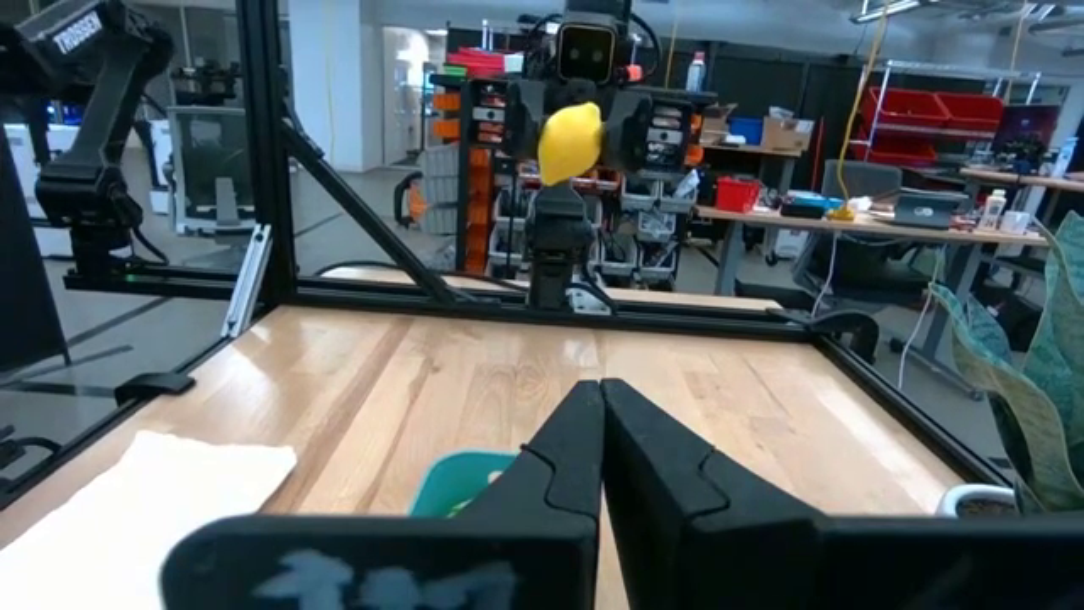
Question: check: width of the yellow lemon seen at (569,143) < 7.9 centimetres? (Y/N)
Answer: Y

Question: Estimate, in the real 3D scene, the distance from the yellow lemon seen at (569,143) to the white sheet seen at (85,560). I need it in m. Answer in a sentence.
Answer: Going straight from the yellow lemon seen at (569,143) to the white sheet seen at (85,560) covers 0.379 metres.

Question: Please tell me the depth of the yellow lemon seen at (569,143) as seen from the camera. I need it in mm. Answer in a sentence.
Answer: The distance from the camera to the yellow lemon seen at (569,143) is 367 millimetres.

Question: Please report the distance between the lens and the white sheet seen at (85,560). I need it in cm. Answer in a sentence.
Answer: The white sheet seen at (85,560) lies at roughly 30.7 centimetres from the camera.

